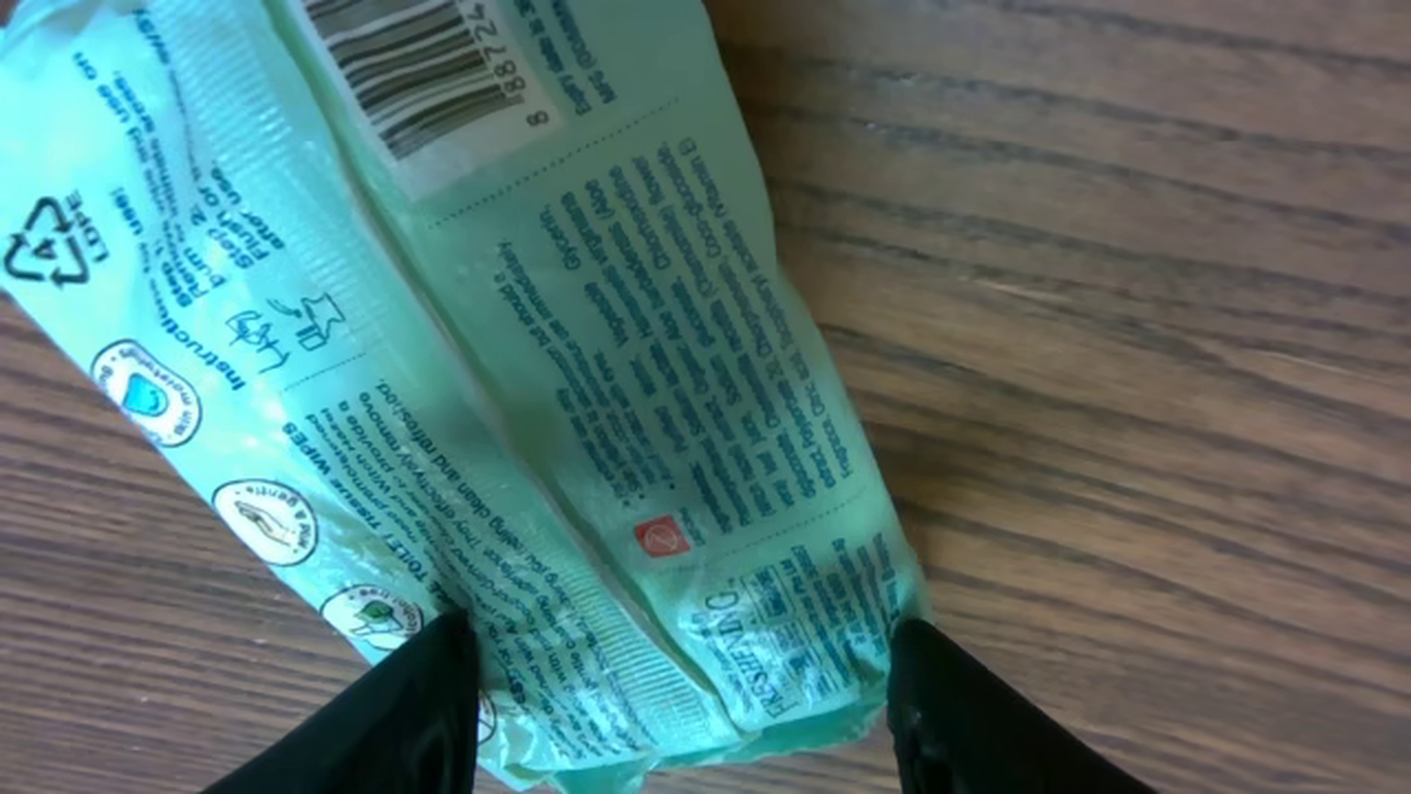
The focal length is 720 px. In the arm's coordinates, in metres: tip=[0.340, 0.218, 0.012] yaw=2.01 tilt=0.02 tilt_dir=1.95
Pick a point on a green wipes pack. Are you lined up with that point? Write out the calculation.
Green wipes pack: pixel (389, 234)
Spot straight below the gripper: (697, 656)
Gap right in the image ≈ -0.030 m
Gap up in the image ≈ 0.055 m
Image right, in the arm's axes = (cos(yaw), sin(yaw)) = (cos(2.01), sin(2.01)) = (-0.425, 0.905)
Image up, in the arm's axes = (-sin(yaw), cos(yaw)) = (-0.905, -0.425)
Move = gap right · image right + gap up · image up = -0.030 · (-0.425, 0.905) + 0.055 · (-0.905, -0.425) = (-0.037, -0.051) m
Target = tip + move = (0.340, 0.218) + (-0.037, -0.051) = (0.303, 0.167) m
Length of the move = √((-0.037)² + (-0.051)²) = 0.063 m
Lined up (within 0.02 m)? 0.063 ≥ 0.02, so no
